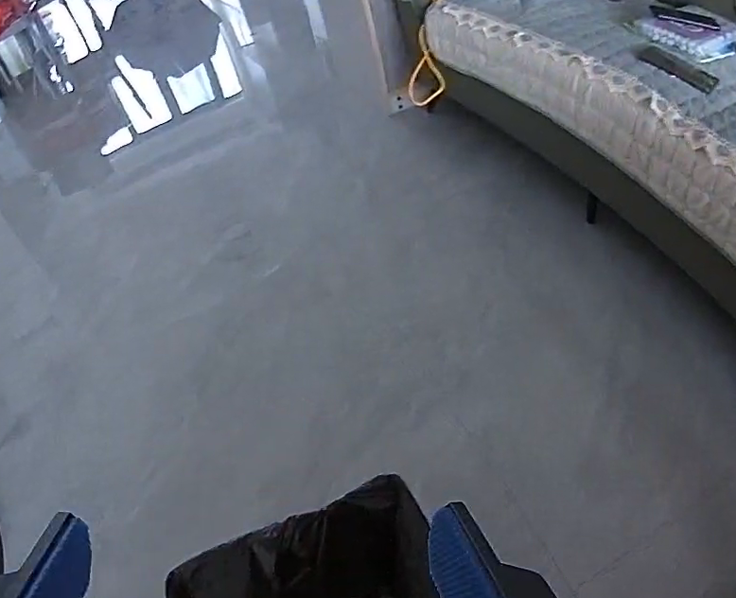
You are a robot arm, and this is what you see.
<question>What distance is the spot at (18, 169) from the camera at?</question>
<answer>82.3 inches</answer>
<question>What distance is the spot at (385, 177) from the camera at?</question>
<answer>60.9 inches</answer>
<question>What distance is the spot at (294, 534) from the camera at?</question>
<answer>27.3 inches</answer>
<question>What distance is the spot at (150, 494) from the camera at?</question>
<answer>38.7 inches</answer>
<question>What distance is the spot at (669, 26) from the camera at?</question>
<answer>40.0 inches</answer>
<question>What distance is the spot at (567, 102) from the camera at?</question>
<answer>41.2 inches</answer>
